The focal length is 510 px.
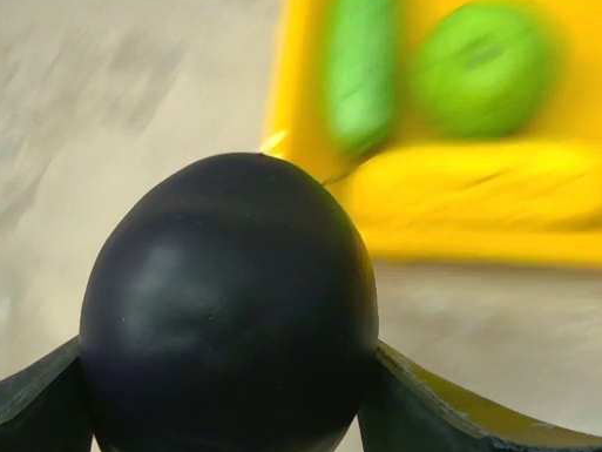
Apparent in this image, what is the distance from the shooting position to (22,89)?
0.432m

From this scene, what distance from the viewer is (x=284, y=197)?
0.106 m

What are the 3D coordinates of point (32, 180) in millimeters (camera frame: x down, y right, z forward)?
(-38, -224, 398)

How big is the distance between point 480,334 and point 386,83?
0.455 feet

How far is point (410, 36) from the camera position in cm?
31.6

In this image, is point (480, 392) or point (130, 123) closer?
point (480, 392)

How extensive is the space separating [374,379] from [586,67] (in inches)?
9.32

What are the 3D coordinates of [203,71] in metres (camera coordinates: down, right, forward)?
(-0.115, -0.073, 0.370)

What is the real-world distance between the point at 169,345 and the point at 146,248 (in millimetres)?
19

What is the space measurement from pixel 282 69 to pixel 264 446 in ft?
0.702

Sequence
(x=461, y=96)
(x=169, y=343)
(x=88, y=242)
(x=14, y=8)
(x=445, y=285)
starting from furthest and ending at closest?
(x=14, y=8) → (x=88, y=242) → (x=445, y=285) → (x=461, y=96) → (x=169, y=343)

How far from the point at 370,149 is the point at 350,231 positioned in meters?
0.191

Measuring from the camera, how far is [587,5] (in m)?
0.291

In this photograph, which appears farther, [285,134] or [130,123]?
[130,123]

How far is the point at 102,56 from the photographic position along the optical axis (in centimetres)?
41.0

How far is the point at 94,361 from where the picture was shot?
0.099 m

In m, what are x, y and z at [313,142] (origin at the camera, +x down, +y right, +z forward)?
(-0.046, 0.006, 0.286)

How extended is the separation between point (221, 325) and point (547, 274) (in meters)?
0.220

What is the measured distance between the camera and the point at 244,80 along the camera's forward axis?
35.6 cm

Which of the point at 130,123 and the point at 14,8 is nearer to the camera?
the point at 130,123

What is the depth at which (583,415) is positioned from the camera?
246mm

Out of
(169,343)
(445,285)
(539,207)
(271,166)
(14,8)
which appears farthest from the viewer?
(14,8)

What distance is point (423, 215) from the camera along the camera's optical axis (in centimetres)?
24.2
